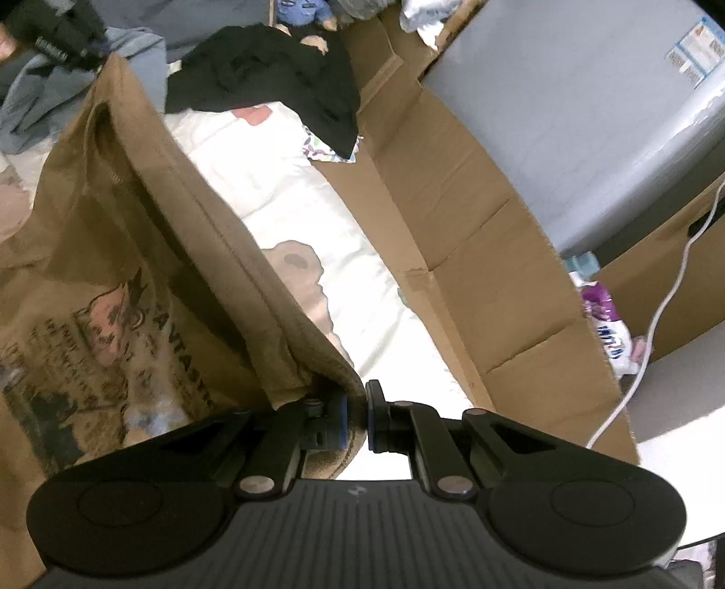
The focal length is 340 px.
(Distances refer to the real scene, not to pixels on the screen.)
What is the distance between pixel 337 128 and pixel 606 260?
0.625 metres

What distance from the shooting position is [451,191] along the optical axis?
0.527m

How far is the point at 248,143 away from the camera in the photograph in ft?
1.605

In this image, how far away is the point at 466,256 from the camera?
514mm

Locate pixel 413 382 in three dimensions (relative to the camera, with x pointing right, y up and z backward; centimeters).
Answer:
(7.0, -9.9, -43.8)

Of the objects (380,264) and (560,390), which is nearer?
(560,390)

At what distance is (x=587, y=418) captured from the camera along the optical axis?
0.352 meters

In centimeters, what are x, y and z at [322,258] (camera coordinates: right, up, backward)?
(-5.2, 6.7, -46.1)

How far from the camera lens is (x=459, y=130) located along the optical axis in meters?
0.492

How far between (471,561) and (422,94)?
671 millimetres

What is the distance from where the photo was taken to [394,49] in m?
0.553

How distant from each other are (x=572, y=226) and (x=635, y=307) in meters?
0.268

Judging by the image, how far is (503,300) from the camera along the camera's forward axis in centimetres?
46.4

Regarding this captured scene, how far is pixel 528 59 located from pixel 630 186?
27.0cm

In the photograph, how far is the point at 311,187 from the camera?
0.514m

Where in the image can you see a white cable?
[653, 326]

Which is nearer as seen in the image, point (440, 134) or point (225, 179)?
point (225, 179)

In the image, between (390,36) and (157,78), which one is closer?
(157,78)
